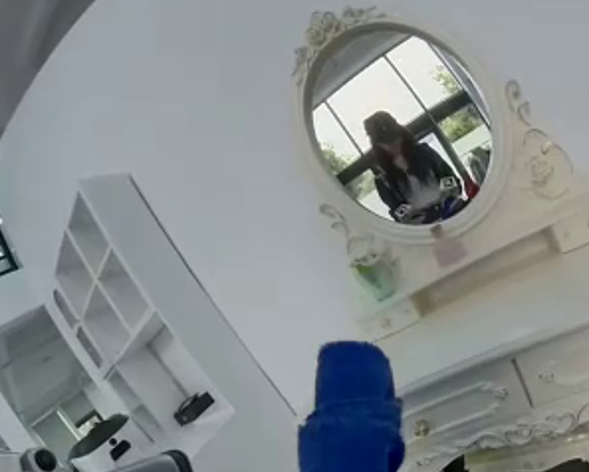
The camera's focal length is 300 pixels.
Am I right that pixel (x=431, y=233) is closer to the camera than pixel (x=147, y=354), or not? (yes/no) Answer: yes
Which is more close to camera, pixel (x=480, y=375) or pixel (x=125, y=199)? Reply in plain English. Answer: The closer one is pixel (x=480, y=375).
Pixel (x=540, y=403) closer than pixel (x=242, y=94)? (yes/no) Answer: yes
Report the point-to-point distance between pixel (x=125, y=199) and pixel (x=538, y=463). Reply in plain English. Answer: ~1699 millimeters
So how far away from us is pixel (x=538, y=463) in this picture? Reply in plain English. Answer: The camera is 398 millimeters from pixel (x=538, y=463).
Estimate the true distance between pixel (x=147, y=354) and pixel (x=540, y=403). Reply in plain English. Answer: approx 1832 millimeters
